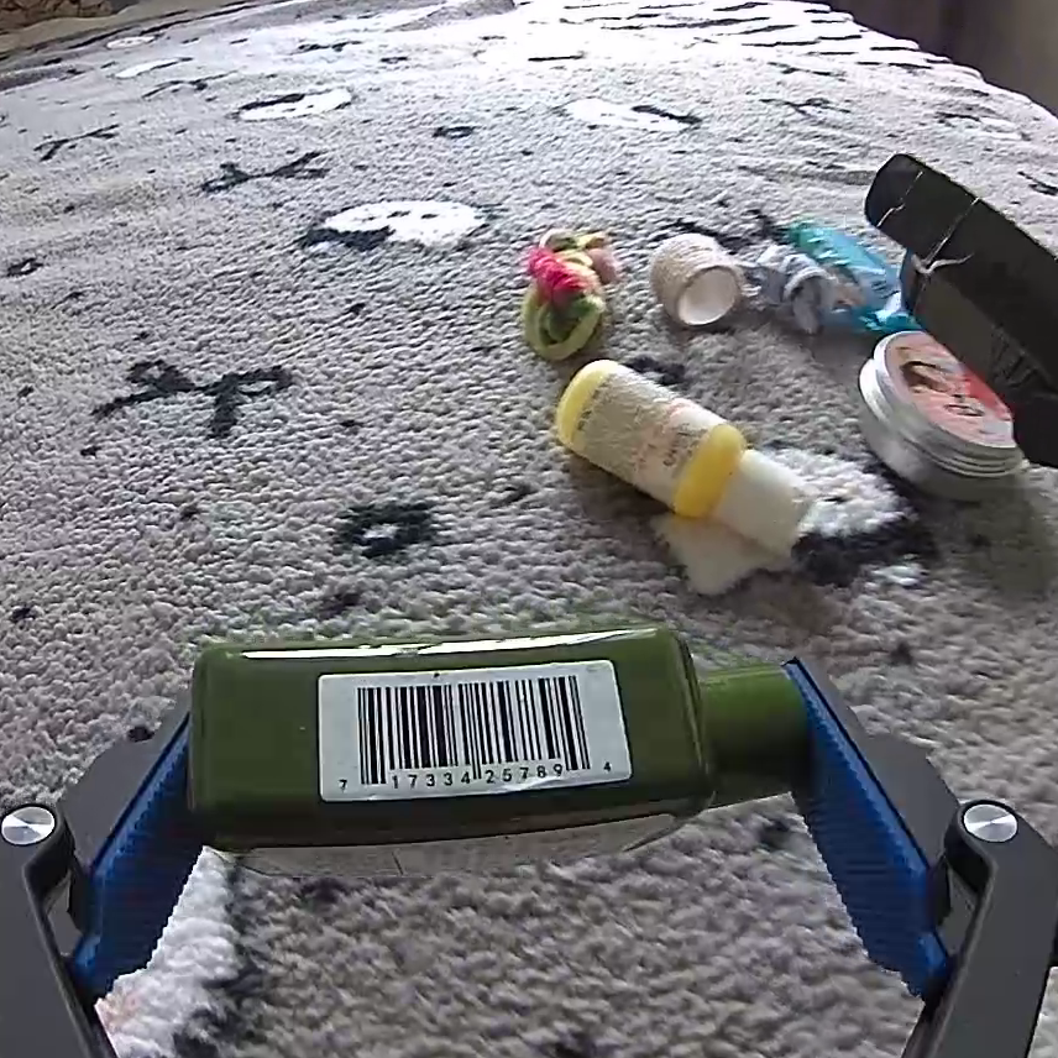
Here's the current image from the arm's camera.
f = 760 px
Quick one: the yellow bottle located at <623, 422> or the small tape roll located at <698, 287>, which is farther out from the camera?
It's the small tape roll.

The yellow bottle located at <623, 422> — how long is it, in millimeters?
82mm or so.

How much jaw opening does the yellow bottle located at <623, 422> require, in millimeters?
Best guess: 30mm.

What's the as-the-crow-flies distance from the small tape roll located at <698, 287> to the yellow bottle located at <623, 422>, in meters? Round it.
I'd say 0.11m.

